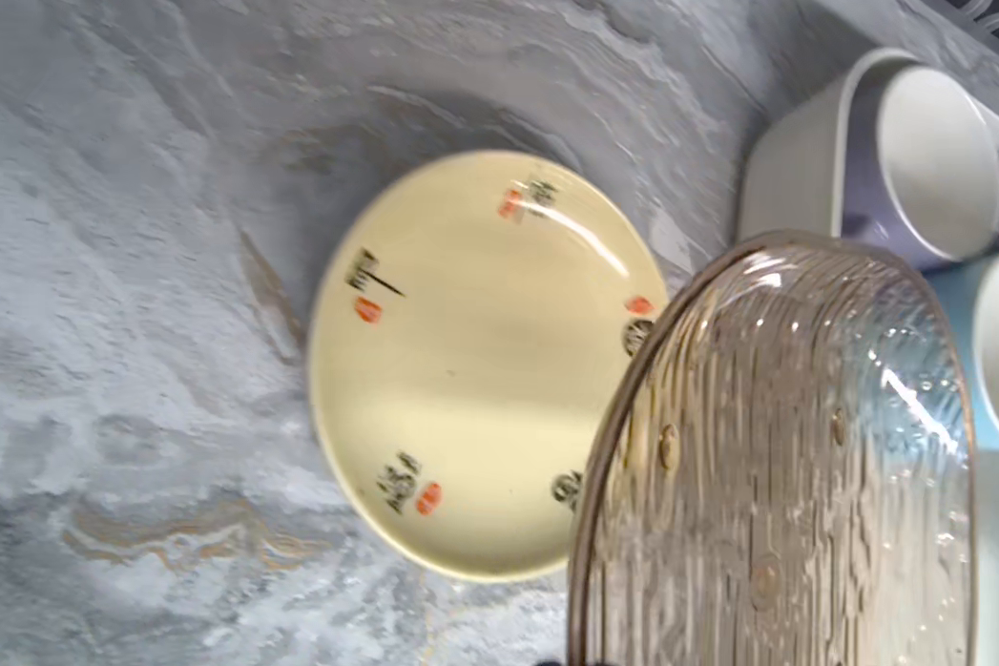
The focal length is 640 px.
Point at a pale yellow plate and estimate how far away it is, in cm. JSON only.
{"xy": [493, 296], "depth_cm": 25.4}
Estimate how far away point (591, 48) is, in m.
0.318
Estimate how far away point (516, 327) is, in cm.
25.8
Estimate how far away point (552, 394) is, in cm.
26.5
